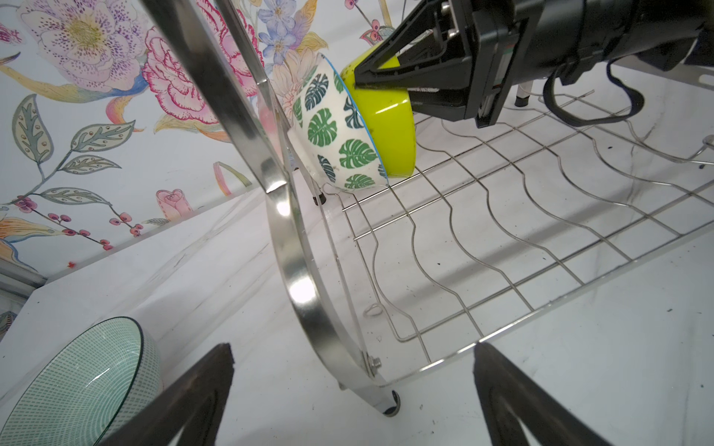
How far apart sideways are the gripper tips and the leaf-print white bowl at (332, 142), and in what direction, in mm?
13 mm left
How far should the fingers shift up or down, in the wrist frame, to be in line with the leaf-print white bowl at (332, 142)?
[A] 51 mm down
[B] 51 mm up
B
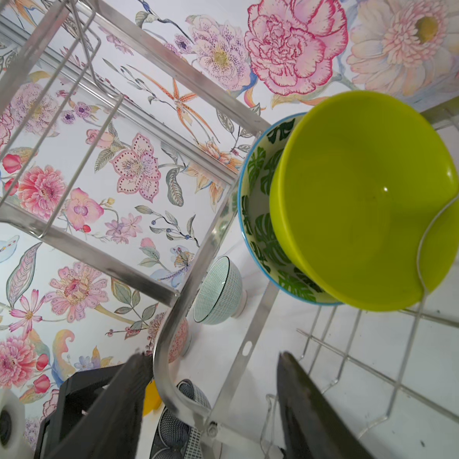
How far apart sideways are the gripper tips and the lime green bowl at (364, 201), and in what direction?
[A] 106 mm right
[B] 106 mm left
A
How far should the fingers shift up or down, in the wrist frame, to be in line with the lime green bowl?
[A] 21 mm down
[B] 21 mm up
B
